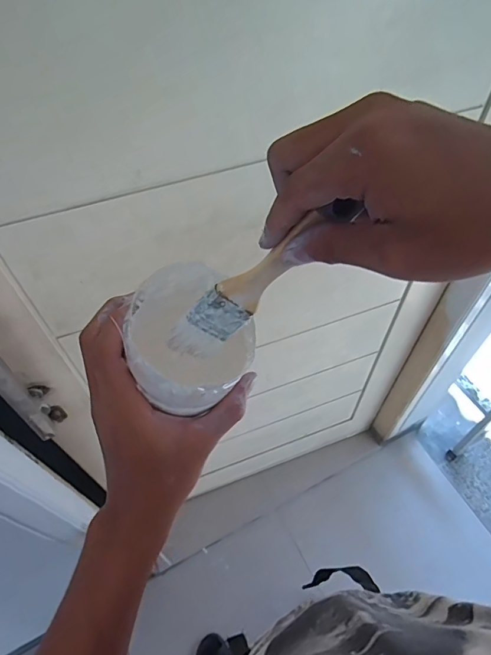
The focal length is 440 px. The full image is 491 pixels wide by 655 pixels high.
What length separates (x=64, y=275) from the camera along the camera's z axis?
0.58 m

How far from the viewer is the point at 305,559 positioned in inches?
57.84

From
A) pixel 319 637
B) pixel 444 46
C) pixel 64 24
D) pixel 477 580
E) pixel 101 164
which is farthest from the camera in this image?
pixel 477 580

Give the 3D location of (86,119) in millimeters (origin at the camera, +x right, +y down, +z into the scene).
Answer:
(-169, -221, 463)

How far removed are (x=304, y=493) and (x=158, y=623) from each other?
61.8cm

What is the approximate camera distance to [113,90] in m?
0.46

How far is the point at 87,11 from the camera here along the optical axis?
1.378 feet

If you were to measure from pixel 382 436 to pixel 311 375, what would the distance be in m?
0.60

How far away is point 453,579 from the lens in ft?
4.80

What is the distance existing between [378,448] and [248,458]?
1.632ft

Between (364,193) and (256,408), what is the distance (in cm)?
105.0

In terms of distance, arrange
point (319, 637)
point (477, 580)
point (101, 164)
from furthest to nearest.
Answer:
1. point (477, 580)
2. point (101, 164)
3. point (319, 637)

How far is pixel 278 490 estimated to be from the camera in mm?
1552

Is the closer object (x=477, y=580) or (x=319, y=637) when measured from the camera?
(x=319, y=637)

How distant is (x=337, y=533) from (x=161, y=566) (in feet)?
1.99

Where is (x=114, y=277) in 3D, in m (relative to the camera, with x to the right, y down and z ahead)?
(-0.183, -0.069, 0.607)

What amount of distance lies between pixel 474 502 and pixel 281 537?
2.344 feet

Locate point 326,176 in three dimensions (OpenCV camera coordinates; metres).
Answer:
(0.035, -0.065, 0.189)

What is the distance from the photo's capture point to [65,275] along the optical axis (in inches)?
22.89

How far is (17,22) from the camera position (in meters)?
0.40

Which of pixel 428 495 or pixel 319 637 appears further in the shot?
pixel 428 495

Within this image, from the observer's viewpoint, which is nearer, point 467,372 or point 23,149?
point 23,149

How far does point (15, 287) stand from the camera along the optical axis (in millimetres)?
570
